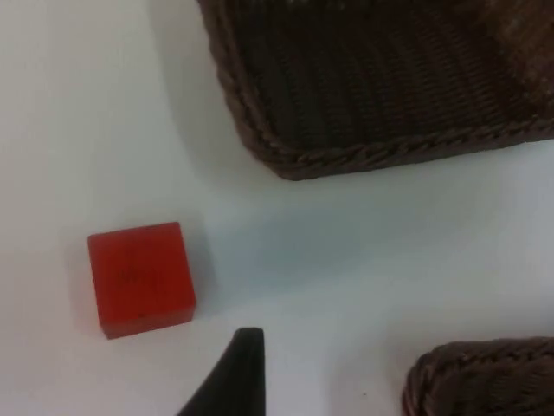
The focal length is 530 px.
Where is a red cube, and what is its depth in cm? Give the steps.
Position in the image: (140, 278)
Opposite edges: (94, 288), (190, 272)
Apparent size = sqrt((190 - 94)**2 + (288 - 272)**2) = 97 px
True size ~ 4.9 cm
Depth = focal length * true size / apparent size = 530 * 4.9 / 97 = 26.8 cm
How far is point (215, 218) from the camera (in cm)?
35.4
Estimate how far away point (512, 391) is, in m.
0.33
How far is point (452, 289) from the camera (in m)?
0.37
